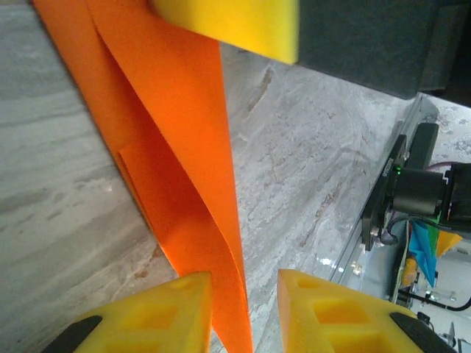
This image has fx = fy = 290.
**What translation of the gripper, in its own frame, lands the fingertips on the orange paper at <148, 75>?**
left by 1.0 inches, up by 2.5 inches, forward by 0.4 inches

